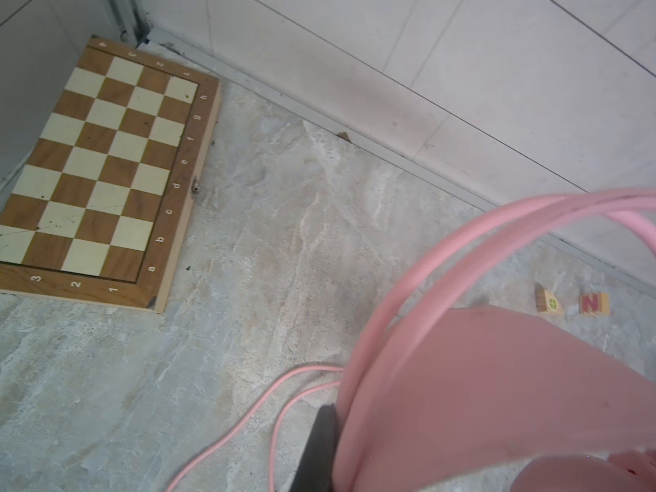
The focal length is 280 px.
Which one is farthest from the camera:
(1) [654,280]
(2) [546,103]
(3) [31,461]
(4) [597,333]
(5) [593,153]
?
(1) [654,280]

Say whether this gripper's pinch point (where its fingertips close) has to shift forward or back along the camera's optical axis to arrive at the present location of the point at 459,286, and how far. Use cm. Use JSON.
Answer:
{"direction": "back", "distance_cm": 2.6}

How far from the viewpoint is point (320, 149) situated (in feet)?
1.19

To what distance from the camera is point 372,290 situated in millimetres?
321

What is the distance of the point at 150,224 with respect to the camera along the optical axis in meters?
0.25

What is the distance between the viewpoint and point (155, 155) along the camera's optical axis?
27.2 cm

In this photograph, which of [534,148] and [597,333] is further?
[597,333]

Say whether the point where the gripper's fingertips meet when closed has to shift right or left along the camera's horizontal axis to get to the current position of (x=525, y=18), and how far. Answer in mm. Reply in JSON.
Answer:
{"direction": "right", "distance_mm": 177}

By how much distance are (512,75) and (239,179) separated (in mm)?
313

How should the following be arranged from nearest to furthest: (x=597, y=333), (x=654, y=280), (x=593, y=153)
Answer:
(x=593, y=153) → (x=597, y=333) → (x=654, y=280)

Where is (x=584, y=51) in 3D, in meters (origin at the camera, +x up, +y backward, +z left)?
(0.169, -0.258, -0.241)

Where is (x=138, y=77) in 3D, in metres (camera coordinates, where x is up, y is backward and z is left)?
(0.156, -0.291, 0.187)

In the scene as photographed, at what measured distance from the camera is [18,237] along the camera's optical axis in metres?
0.22

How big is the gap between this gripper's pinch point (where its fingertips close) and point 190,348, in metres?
0.21

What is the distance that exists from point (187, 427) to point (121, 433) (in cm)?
4.8

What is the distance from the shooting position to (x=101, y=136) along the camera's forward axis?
0.864 ft

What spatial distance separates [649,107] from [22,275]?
58.2cm

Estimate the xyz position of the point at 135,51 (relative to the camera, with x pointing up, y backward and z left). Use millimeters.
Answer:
(184, -299, 194)

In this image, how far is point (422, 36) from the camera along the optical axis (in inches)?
11.50

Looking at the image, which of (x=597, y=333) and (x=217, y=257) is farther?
(x=597, y=333)

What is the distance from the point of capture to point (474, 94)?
1.055 feet

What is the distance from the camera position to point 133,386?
0.23 m

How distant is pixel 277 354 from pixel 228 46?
1.181ft

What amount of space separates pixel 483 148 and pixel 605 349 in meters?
0.34

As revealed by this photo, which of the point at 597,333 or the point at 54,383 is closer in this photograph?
the point at 54,383

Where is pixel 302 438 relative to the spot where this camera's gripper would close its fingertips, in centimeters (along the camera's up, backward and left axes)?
(-11.6, -16.3, 2.6)

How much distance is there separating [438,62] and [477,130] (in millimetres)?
100
